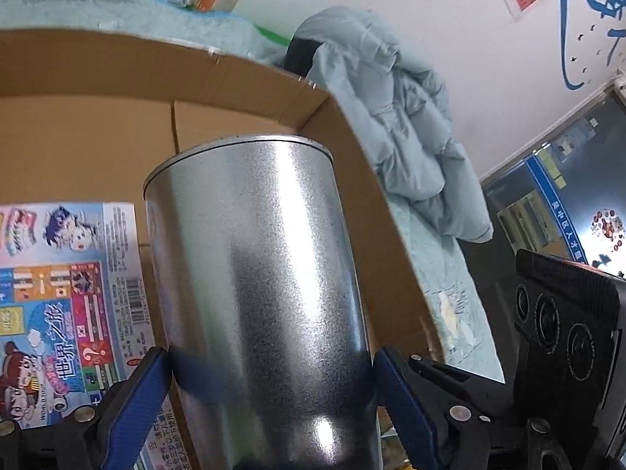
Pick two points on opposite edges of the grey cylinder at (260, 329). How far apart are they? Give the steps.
Real size ≈ 7.1 cm
Edges: (169, 346), (362, 312)
Apparent size = √((362 − 169)² + (346 − 312)²) = 196 px
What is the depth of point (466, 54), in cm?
79.0
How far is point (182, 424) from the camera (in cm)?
15.4
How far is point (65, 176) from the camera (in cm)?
19.5
